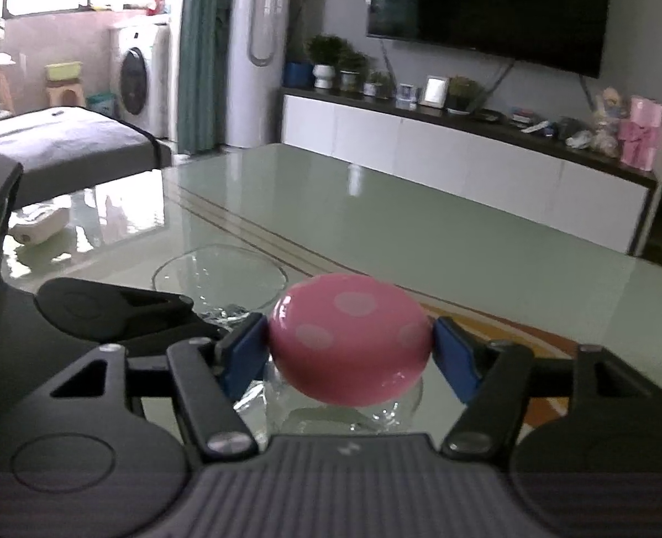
does point (599, 230) exceed 340 centimetres in distance from the camera

no

Compared with point (13, 131), is the pink polka-dot cap at (348, 337) farther from the camera?

no

Which sits further from the lens, point (339, 309) or point (515, 235)?

point (515, 235)

quick q: point (647, 298) under 99 centimetres from the cam?

yes

What's the distance from my viewpoint to point (176, 197)? Spell it out.

sixty-one centimetres

distance from camera to point (171, 16)? Spell it out.

two hundred five centimetres

Distance from point (599, 230) to point (339, 309)? Spell it out.

one hundred sixty-eight centimetres

Estimate how far point (13, 131) lies from the pink polka-dot cap at (348, 337) in the physical scene. Spell it out.

one hundred fifty-one centimetres

